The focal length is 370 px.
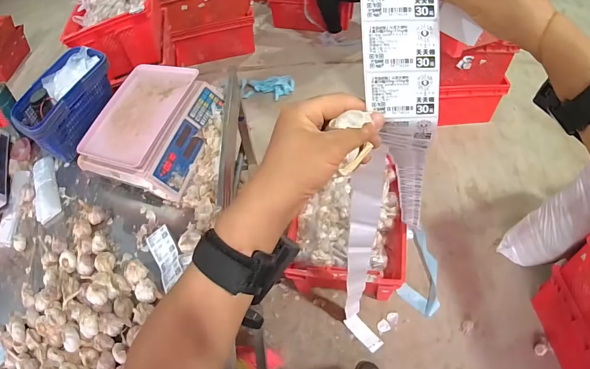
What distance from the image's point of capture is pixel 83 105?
97.2cm

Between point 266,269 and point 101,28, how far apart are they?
1.477 metres

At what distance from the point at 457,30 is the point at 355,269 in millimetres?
816

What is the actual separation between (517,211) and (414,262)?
2.264 feet

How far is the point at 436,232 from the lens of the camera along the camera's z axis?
1.647 metres

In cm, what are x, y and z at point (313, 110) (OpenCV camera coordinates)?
(1.4, -6.0, 29.5)

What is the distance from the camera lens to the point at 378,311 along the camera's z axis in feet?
4.681

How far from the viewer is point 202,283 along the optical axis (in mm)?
261

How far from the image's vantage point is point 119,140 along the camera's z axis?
2.713ft

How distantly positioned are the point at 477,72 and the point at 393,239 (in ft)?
3.240

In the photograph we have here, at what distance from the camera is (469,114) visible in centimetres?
186.5

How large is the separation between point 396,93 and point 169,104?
74.4cm

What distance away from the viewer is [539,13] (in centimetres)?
19.7

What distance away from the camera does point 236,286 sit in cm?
26.0

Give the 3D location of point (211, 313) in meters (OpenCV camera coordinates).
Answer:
(-0.066, 0.097, 0.263)

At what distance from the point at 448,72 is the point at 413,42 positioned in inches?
62.98

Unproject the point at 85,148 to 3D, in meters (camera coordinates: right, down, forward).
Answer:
(-0.546, -0.083, 0.835)

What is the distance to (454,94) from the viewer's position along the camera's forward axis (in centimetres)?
173.9
